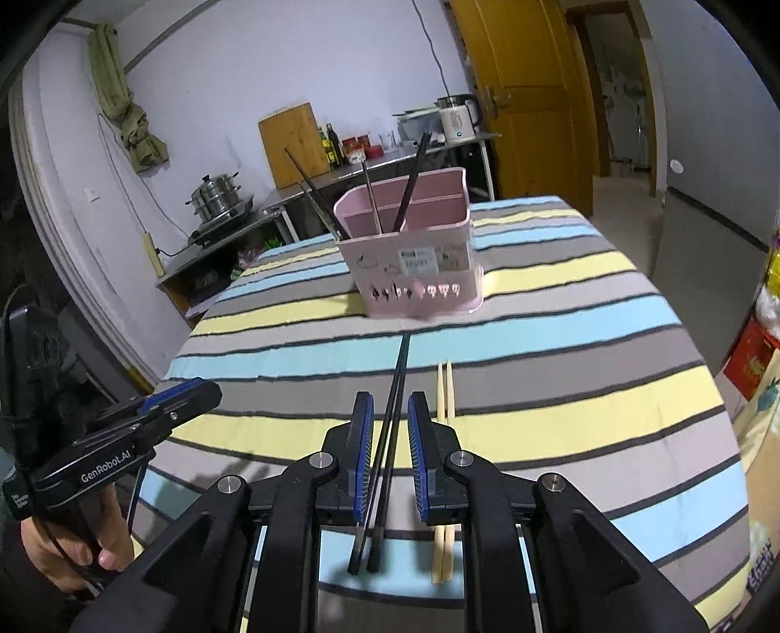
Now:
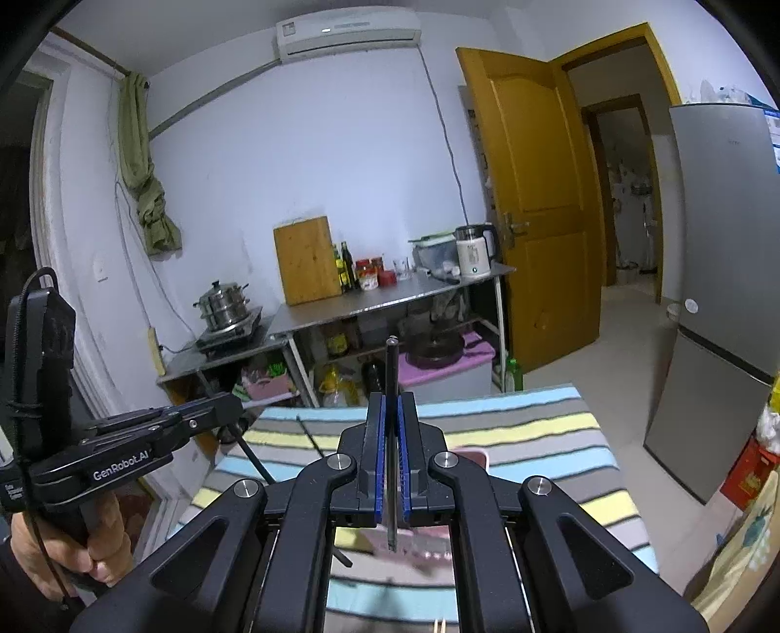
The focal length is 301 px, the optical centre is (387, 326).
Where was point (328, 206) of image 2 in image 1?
[309, 95]
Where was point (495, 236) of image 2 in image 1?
[477, 106]
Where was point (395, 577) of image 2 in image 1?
[388, 327]
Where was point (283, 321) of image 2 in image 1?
[275, 200]
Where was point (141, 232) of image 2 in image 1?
[128, 153]
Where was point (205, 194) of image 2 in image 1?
[187, 105]
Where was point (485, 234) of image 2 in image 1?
[467, 103]
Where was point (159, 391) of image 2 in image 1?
[159, 293]
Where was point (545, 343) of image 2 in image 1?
hidden
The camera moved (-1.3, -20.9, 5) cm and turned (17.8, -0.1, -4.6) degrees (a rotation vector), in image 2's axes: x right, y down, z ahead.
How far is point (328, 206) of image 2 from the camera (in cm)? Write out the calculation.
In image 1: (309, 95)
Lens distortion: too large to triangulate
Depth by eye: about 153.8 cm
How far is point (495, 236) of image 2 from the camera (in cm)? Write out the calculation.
In image 1: (477, 106)
Lens distortion: too large to triangulate
Depth by eye: about 131.1 cm
